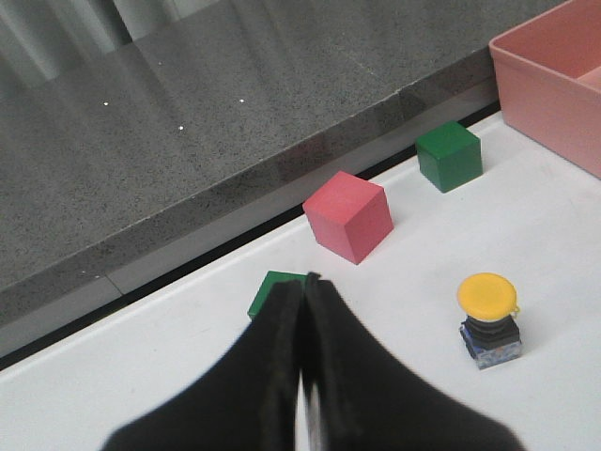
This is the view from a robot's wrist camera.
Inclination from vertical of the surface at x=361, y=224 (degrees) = 0
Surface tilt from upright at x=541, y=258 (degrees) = 90
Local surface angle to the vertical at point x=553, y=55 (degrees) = 0
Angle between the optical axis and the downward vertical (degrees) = 48
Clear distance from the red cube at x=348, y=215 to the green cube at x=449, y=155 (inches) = 2.5
